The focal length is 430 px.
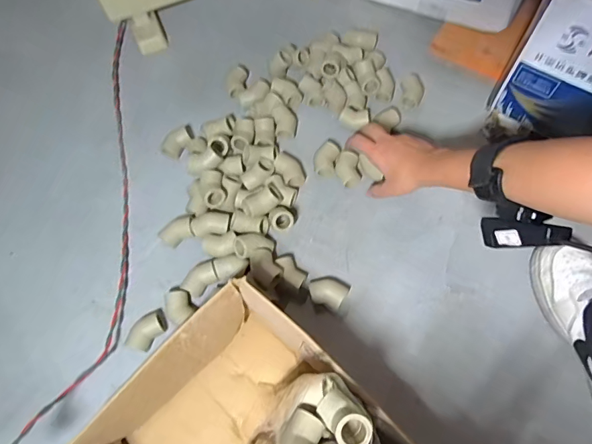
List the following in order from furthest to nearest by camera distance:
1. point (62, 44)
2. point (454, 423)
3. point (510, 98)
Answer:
1. point (62, 44)
2. point (510, 98)
3. point (454, 423)

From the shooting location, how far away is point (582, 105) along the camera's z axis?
49.0 centimetres

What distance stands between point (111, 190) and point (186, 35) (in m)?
0.283

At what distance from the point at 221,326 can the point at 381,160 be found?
0.857 ft

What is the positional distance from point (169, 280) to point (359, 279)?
244mm

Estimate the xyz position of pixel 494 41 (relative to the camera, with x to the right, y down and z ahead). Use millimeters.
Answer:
(305, -277, 650)

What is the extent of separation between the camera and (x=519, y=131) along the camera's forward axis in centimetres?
57.3

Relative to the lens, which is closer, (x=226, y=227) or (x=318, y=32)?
(x=226, y=227)

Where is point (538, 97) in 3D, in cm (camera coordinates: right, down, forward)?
(29.7, -15.3, 51.8)

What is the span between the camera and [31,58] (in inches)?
27.06

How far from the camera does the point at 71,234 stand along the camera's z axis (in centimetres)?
58.8

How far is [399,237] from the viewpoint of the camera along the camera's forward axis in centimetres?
55.9

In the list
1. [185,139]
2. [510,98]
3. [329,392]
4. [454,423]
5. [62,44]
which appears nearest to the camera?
[329,392]

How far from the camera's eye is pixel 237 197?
1.890ft

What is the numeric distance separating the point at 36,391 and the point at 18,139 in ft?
1.125

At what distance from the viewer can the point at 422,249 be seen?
55.3 centimetres

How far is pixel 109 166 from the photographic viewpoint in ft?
2.035

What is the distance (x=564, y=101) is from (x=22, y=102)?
0.731 m

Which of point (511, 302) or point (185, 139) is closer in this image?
point (511, 302)

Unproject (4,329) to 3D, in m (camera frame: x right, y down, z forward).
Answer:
(-0.363, 0.134, 0.545)

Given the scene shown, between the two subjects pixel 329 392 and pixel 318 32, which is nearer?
pixel 329 392

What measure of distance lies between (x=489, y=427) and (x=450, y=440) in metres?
0.049

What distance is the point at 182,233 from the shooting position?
564mm
